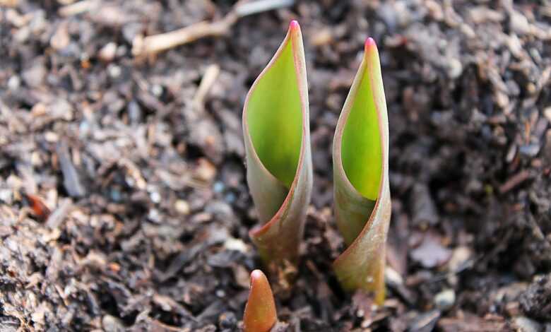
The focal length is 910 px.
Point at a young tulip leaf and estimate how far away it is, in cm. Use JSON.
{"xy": [362, 180], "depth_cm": 22.1}
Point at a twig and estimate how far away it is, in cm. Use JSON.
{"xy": [181, 36], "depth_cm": 30.4}
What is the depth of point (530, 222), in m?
0.25
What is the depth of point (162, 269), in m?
0.26
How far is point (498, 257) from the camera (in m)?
0.26
